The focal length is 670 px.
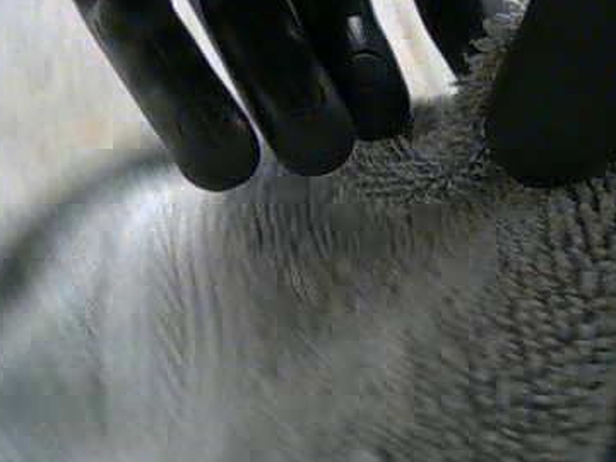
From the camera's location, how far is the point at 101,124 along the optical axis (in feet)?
1.989

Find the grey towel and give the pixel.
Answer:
(558, 416)

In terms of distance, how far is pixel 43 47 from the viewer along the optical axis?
0.643 meters

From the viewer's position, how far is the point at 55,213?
0.575 metres

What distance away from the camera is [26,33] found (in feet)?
2.133

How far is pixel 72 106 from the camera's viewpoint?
61.6cm

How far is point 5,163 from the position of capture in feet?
1.962
